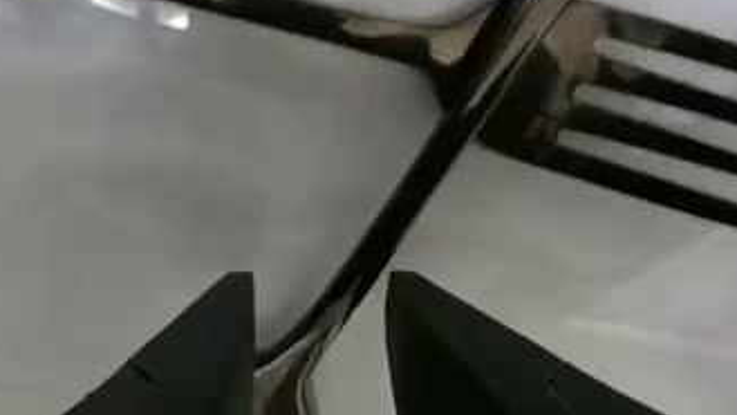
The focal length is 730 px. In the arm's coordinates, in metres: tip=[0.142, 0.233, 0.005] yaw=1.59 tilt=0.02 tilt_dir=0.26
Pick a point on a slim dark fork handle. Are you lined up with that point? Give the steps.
Slim dark fork handle: at (325, 315)
Going straight down, the gripper lands at: (339, 287)
Offset right in the image ≈ -0.001 m
Offset up in the image ≈ -0.005 m
Image right, in the arm's axes = (cos(yaw), sin(yaw)) = (cos(1.59), sin(1.59)) = (-0.019, 1.000)
Image up, in the arm's axes = (-sin(yaw), cos(yaw)) = (-1.000, -0.019)
Move = offset right × image right + offset up × image up = -0.001 × (-0.019, 1.000) + (-0.005) × (-1.000, -0.019) = (0.005, -0.001) m
Goal = tip + move = (0.142, 0.233) + (0.005, -0.001) = (0.147, 0.232) m
Length of the move = √(0.005² + (-0.001)²) = 0.005 m
Lined up (within 0.02 m)? 0.005 < 0.02, so yes
